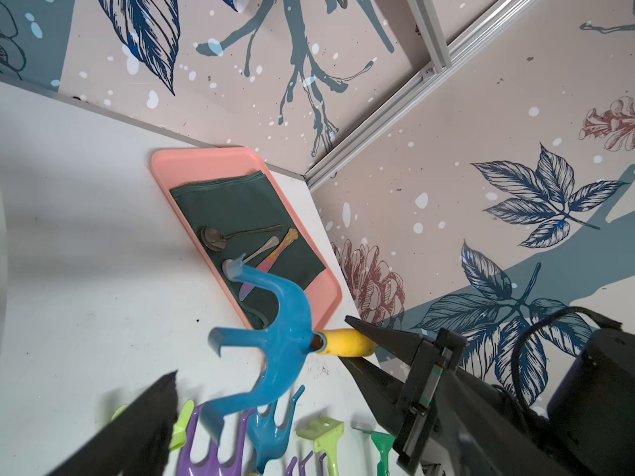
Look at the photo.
Question: What's the distance to the spot at pixel 44,187 from the camera position? Roughly is fine. Reply in plain English.
Answer: The spot at pixel 44,187 sits 28 centimeters from the camera.

Question: Can you tell if the spot at pixel 142,108 is more than 20 centimeters away from the camera? Reply YES or NO.
Answer: YES

Question: If I'm looking through this camera, how far away is the spot at pixel 471,237? Roughly is fine. Reply in plain English.
Answer: The spot at pixel 471,237 lies at roughly 59 centimeters from the camera.

Question: Judging by depth only, is the spot at pixel 559,398 nearer to the viewer than the spot at pixel 27,378? Reply YES or NO.
Answer: YES

Question: Which is nearer to the camera, would you say: the spot at pixel 407,273 or the spot at pixel 300,325? Reply in plain English.
Answer: Out of the spot at pixel 407,273 and the spot at pixel 300,325, closest to the camera is the spot at pixel 300,325.

